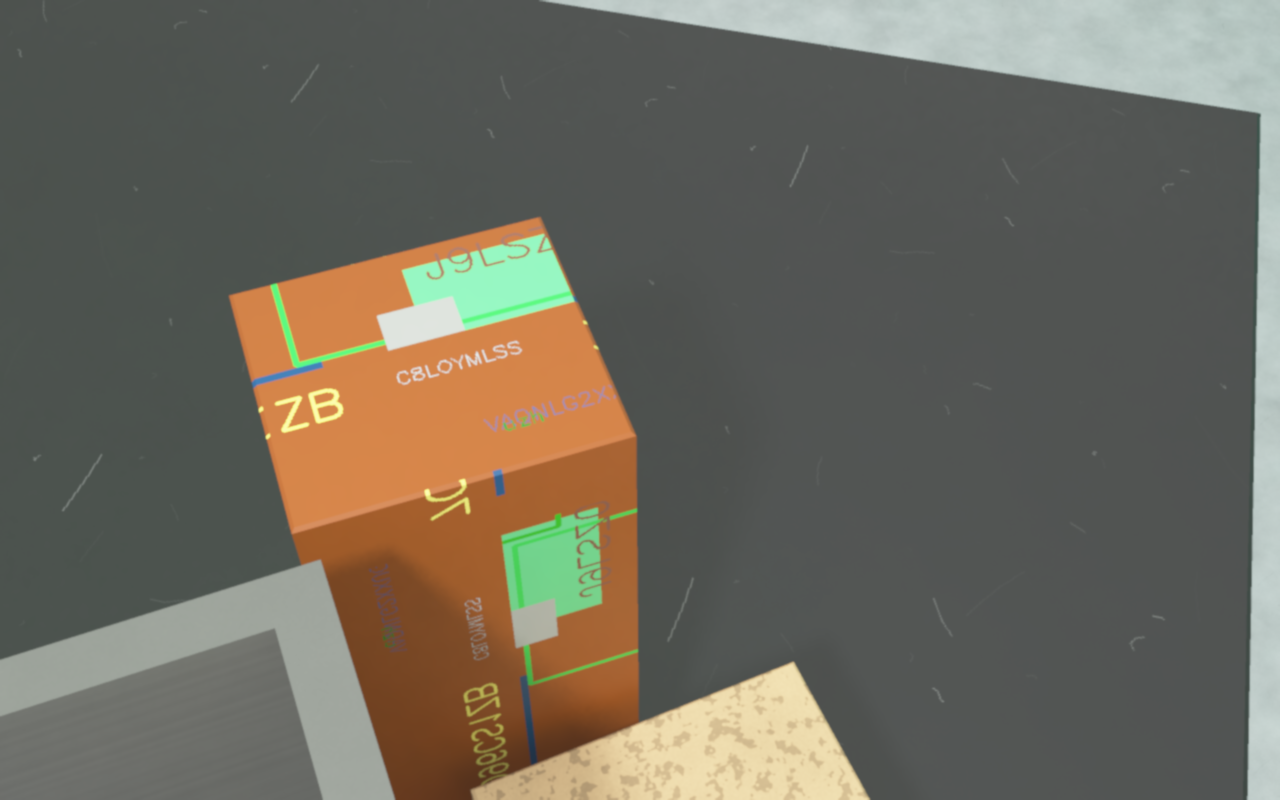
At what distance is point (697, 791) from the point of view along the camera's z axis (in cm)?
41.1

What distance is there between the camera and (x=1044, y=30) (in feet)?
6.116

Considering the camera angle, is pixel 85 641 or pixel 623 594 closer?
pixel 85 641

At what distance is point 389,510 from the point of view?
32.6cm

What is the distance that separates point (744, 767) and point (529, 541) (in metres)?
0.103

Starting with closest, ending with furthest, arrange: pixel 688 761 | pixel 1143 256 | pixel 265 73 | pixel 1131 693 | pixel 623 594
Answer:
pixel 623 594
pixel 688 761
pixel 1131 693
pixel 1143 256
pixel 265 73

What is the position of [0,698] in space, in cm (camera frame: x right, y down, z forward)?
(-10.8, 5.0, 27.4)

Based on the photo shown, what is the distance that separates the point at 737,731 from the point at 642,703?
0.102 m

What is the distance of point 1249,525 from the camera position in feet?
1.839

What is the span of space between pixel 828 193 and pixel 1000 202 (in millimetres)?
69

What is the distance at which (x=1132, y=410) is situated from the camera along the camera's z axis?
591 mm

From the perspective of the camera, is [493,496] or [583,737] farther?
[583,737]

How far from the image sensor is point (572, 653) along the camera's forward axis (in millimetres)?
396

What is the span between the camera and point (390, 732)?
39.5 centimetres

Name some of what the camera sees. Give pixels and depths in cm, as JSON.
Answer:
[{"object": "box", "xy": [458, 498], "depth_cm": 33.1}]

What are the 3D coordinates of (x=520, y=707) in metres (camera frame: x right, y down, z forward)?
(-0.030, 0.077, 0.408)

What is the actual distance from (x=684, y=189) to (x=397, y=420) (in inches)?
13.51

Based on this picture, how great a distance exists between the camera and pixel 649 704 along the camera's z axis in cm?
51.9
